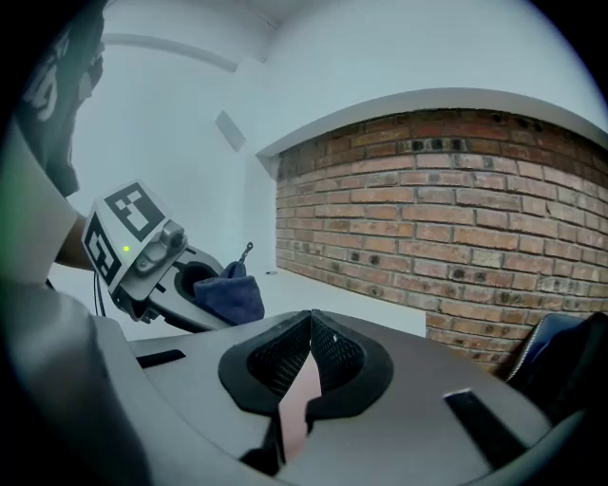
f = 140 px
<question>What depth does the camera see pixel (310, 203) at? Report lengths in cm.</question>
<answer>67.7 centimeters</answer>
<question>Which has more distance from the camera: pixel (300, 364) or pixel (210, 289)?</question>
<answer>Pixel (210, 289)</answer>
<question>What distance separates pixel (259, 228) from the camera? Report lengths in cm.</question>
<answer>80.5 centimeters</answer>
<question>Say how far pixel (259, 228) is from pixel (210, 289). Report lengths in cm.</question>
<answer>72.2 centimeters</answer>
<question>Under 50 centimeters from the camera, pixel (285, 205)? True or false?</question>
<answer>False</answer>
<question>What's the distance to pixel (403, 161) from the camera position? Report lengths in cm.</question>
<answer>40.4 centimeters</answer>
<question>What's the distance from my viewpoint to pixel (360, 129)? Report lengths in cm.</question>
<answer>47.9 centimeters</answer>
